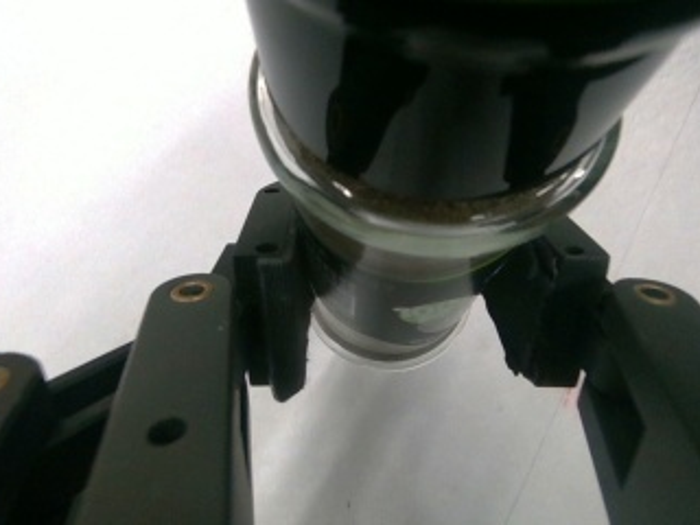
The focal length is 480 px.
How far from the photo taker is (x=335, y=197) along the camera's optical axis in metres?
0.055

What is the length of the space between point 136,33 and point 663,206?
24.5 centimetres

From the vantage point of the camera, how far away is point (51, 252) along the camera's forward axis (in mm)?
176

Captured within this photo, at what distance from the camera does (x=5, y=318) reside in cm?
16.5

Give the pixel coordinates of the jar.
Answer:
[427,121]

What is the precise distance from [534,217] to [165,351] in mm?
48

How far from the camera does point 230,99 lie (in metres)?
0.208

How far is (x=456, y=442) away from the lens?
148 millimetres

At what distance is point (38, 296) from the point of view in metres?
0.168

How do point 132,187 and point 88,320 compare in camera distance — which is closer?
point 88,320

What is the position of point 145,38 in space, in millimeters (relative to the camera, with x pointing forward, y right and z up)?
(223, -95, 104)

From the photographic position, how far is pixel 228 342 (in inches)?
2.49

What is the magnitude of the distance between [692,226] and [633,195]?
0.025 meters

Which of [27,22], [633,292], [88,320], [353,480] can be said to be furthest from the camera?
[27,22]

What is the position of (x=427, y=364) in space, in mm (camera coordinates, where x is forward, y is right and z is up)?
(159, 26, -34)

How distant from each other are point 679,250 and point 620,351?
14.7cm

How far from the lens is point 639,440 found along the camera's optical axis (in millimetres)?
59

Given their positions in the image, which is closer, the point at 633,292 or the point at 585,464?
the point at 633,292
